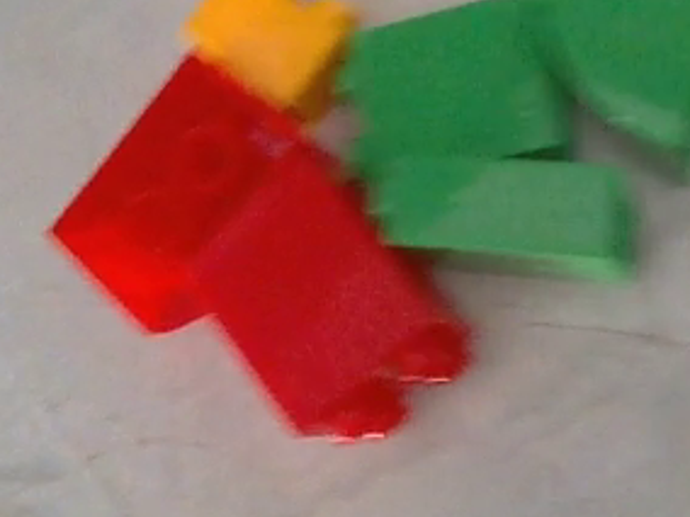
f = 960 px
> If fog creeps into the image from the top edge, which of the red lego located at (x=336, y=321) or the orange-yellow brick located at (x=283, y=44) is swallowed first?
The orange-yellow brick.
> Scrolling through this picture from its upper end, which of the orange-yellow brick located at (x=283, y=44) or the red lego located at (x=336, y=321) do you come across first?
The orange-yellow brick.
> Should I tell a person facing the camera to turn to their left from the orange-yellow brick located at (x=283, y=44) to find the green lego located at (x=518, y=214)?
Yes.
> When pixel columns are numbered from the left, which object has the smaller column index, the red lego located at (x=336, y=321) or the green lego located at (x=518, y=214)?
The red lego.
